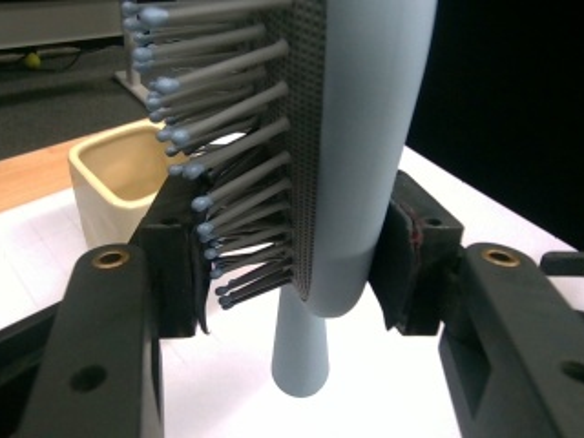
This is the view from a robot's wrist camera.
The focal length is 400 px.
Question: Tell me the distance from the viewpoint to pixel 398,406. Answer in a sentence.
Answer: The depth is 31 centimetres.

Question: What's the 3D distance pixel 398,406 to pixel 384,154? Tell me briefly.
Answer: Roughly 29 centimetres in a straight line.

Question: distance camera pixel 384,154
Tell me briefly.
Answer: 8 centimetres.

Question: From the camera, how far is pixel 229,70? Tell me briefly.
Answer: Roughly 7 centimetres from the viewpoint.

Question: Which has the larger distance to the camera, pixel 4,79 or pixel 143,325? Answer in a sentence.
Answer: Pixel 4,79 is deeper.

